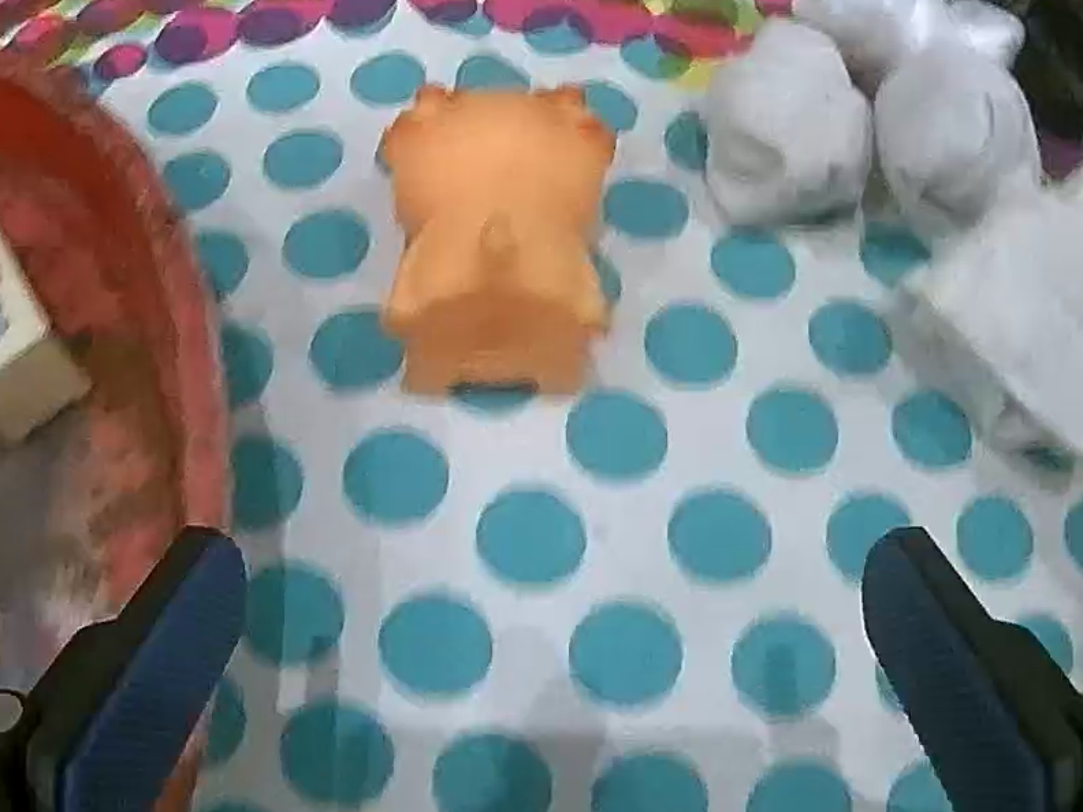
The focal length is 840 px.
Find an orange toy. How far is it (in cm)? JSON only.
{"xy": [492, 171], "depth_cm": 19.0}
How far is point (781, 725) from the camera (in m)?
0.166
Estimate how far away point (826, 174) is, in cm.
21.7
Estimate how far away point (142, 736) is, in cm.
7.5
